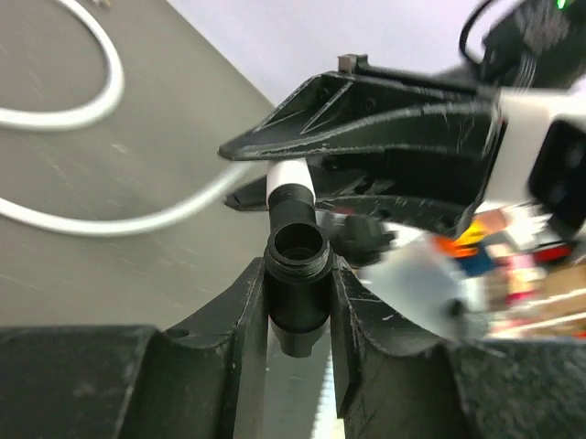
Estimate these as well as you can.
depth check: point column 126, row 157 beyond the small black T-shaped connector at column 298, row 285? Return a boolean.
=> True
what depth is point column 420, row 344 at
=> 65mm.
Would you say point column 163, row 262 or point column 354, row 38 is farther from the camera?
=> Point column 354, row 38.
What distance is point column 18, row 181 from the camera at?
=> 371mm.
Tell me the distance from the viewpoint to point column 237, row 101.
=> 662mm.
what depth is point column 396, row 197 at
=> 188mm.
